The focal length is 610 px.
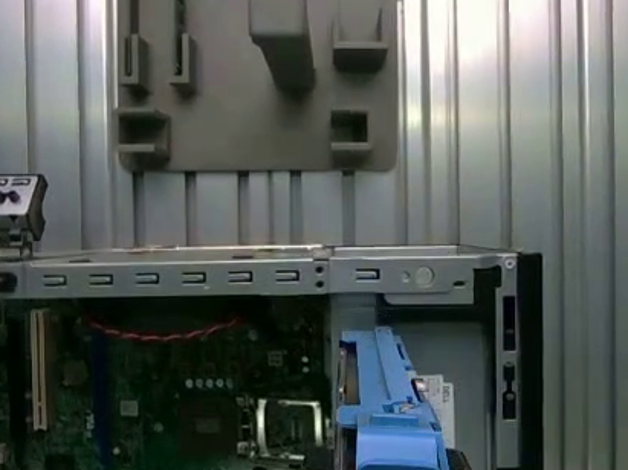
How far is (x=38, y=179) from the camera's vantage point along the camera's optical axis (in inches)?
13.48

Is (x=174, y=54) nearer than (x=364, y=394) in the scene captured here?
No

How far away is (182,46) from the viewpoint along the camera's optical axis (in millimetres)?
438

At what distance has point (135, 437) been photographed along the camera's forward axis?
45.1 cm

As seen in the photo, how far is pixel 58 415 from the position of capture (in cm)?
45.2

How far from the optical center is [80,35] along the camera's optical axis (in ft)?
1.523

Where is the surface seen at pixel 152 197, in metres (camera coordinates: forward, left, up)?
(0.463, 0.121, 0.028)

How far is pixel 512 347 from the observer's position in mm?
285

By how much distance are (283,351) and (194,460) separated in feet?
0.343

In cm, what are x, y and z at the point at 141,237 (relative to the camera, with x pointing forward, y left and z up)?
(46.3, 12.9, -0.2)

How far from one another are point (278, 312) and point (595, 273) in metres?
0.241

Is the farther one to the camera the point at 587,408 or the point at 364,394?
the point at 587,408

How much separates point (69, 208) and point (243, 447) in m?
0.222

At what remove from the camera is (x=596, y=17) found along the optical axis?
44.5 cm

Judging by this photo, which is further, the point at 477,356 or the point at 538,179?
the point at 538,179

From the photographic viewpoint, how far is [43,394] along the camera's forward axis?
17.27 inches

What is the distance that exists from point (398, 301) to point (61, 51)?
338 millimetres
